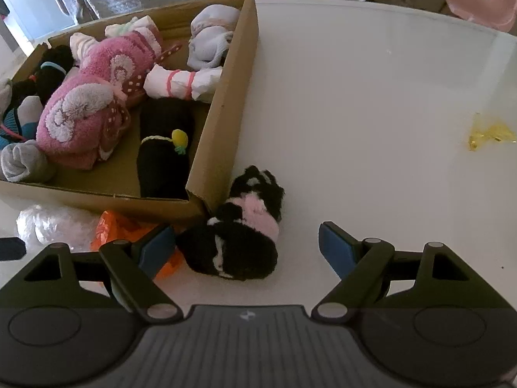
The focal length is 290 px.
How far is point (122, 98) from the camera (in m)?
0.213
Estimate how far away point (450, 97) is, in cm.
20.1
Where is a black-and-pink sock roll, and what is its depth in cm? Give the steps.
Position in the image: (240, 229)
Edges: (218, 207), (275, 265)
Size in pixels = sqrt((275 - 218)**2 + (265 - 207)**2) = 81 px
Actual size ~ 4.1 cm
Depth = focal length * actual size / size in pixels = 290 * 4.1 / 81 = 14.7 cm
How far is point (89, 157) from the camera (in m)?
0.202
